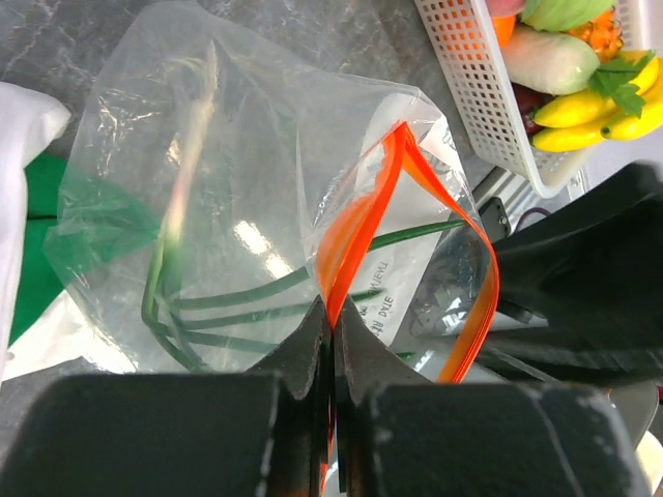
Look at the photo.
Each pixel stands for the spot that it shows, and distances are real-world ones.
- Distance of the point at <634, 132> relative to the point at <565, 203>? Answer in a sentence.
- The 3D distance between the point at <565, 203> and the point at <634, 132> comes to 27.9 centimeters.
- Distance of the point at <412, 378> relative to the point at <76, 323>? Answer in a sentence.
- The 3D distance between the point at <76, 323> and the point at <412, 378> comes to 31.3 centimeters.
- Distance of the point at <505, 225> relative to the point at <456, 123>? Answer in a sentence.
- The 3D distance between the point at <456, 123> and the point at <505, 225> comes to 17.1 centimeters.
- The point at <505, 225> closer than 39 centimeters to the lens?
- No.
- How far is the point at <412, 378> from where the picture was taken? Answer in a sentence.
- Looking through the camera, the point at <412, 378> is about 7.7 centimeters away.
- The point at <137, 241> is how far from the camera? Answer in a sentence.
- The estimated depth of the point at <137, 241> from the camera is 31.6 centimeters.
